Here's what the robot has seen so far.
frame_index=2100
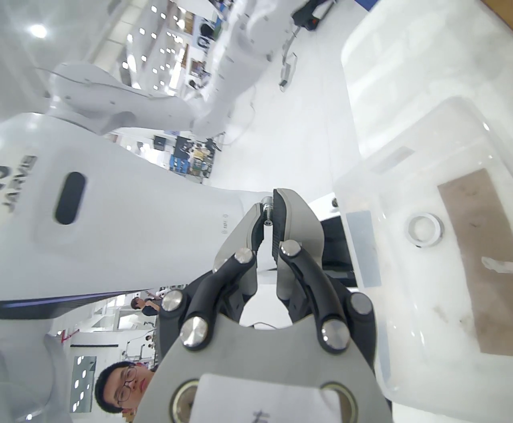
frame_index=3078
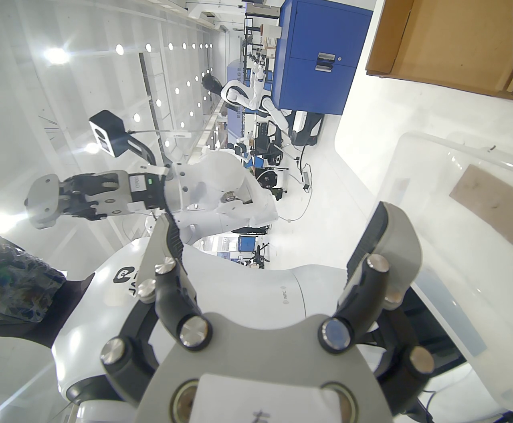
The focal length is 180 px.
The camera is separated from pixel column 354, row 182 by 169 centimeters.
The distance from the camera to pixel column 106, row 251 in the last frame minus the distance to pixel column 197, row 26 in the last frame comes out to -194 centimeters.
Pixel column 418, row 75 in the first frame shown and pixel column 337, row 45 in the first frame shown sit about 186 centimeters from each other.
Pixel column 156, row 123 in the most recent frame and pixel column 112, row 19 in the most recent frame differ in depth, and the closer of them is pixel column 112, row 19 in the most recent frame.
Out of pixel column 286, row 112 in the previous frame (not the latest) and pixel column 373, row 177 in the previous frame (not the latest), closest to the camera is pixel column 373, row 177 in the previous frame (not the latest).
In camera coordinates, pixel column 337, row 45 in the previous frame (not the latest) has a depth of 166 centimeters.
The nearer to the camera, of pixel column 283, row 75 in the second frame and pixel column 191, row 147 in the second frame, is pixel column 283, row 75 in the second frame.
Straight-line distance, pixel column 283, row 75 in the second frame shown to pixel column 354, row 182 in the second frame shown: 111 centimeters.
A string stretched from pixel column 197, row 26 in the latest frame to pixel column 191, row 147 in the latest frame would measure 355 centimeters.
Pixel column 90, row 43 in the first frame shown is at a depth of 304 centimeters.
